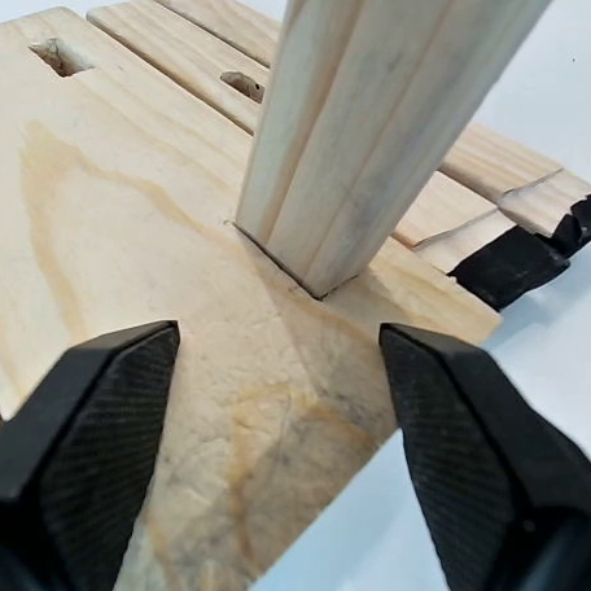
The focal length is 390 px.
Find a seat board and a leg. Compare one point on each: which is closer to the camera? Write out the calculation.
Seat board: at (46, 227), depth ~ 11.2 cm
Leg: at (394, 97), depth ~ 6.7 cm
Compare the depths: 6.7 < 11.2
Closer: leg
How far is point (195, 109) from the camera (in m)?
0.150
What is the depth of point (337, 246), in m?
0.096
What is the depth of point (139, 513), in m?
0.077
